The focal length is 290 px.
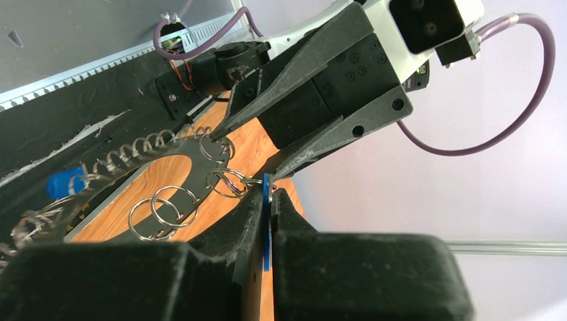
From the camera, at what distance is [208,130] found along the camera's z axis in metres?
0.516

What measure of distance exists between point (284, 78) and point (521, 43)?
2.285ft

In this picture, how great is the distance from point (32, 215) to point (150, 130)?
0.177m

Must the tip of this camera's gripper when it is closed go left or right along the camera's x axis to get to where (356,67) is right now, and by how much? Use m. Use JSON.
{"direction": "right", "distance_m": 0.057}

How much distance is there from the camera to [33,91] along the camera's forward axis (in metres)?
0.283

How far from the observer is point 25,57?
0.279m

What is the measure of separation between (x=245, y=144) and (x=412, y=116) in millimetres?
442

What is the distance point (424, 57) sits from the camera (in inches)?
7.70

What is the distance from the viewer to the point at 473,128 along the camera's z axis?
2.370 ft

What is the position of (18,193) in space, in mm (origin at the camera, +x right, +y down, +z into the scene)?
(-243, 32, 264)

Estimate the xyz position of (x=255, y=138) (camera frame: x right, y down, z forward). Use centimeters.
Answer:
(-6.1, -5.1, 70.3)

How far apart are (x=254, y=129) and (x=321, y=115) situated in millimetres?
505

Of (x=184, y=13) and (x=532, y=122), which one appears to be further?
(x=532, y=122)

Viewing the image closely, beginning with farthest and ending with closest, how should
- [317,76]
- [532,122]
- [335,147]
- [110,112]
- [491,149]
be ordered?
[491,149]
[532,122]
[110,112]
[317,76]
[335,147]

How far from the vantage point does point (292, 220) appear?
0.315 feet

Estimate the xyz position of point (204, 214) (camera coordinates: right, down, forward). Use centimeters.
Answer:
(-13.2, 9.7, 50.2)

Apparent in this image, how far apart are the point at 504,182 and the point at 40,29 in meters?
1.008

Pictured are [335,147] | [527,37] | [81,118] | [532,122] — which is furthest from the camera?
[532,122]

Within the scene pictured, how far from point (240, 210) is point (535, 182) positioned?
0.947 meters

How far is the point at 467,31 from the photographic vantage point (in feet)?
0.560

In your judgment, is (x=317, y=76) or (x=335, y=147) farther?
(x=317, y=76)

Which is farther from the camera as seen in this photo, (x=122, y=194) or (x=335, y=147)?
(x=122, y=194)

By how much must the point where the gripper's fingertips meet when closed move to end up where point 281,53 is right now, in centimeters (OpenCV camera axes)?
(0.7, -8.9, 4.5)

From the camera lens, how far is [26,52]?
281 mm

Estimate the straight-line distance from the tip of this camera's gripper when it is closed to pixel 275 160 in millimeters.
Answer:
31

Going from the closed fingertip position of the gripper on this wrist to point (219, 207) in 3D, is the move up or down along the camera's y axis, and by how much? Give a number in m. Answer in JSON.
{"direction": "down", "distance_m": 0.074}

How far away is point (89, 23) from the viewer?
34.4cm
